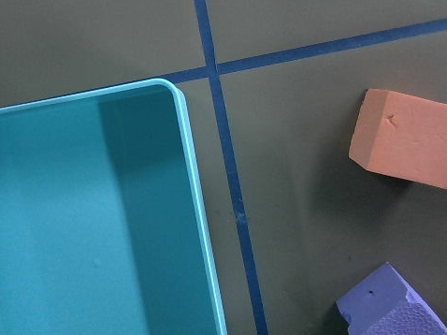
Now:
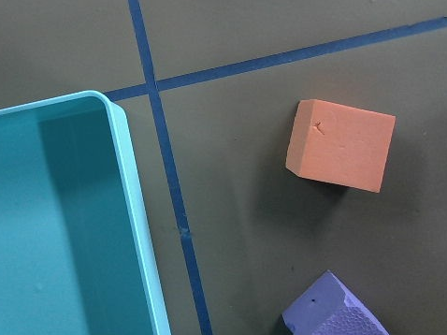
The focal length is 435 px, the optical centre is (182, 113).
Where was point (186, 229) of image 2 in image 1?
[242, 214]
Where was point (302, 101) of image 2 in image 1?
[370, 89]
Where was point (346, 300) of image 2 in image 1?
[408, 296]
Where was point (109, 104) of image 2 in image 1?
[176, 91]
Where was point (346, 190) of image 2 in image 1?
[413, 183]
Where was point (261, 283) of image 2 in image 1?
[316, 270]
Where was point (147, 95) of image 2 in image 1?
[207, 79]
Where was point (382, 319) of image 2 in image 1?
[441, 313]
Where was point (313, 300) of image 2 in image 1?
[371, 292]
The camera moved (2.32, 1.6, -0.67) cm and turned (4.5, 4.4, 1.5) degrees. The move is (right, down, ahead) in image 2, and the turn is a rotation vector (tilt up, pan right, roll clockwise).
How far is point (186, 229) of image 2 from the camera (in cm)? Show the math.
In image 1: (242, 214)
Lens distortion: small
Corrected for the turn = (242, 214) rotated by (-4.5, -4.4, -1.5) degrees = (212, 249)
Parallax in x = 212 - 186 = 26 px
Pixels from centre = 212 - 182 = 30 px
Depth = (focal length * move right - pixels from centre * move ahead) / parallax = (435 * 2.32 - 30 * (-0.67)) / 26 = (1009.2 - (-20.1)) / 26 = 1029.3 / 26 = 39.6 cm
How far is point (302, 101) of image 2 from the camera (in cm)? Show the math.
In image 1: (370, 89)
Lens distortion: small
Corrected for the turn = (370, 89) rotated by (-4.5, -4.4, -1.5) degrees = (331, 119)
Parallax in x = 331 - 302 = 29 px
Pixels from centre = 331 - 182 = 149 px
Depth = (focal length * move right - pixels from centre * move ahead) / parallax = (435 * 2.32 - 149 * (-0.67)) / 29 = (1009.2 - (-99.83)) / 29 = 1109.03 / 29 = 38.2 cm
